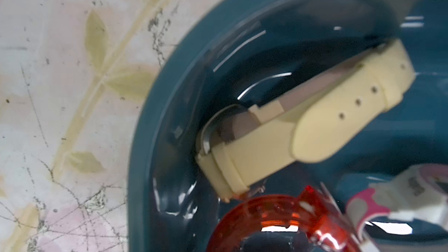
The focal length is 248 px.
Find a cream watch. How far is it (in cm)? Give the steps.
Position in the image: (301, 119)
Edges: (203, 172), (414, 72)
Apparent span = √((414 − 203)² + (172 − 72)²) = 233 px
True span ≈ 7.4 cm
Distance = focal length × true span / apparent span = 248 × 7.4 / 233 = 7.9 cm
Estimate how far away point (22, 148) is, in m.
0.135
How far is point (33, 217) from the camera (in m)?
0.142
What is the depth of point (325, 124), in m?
0.073
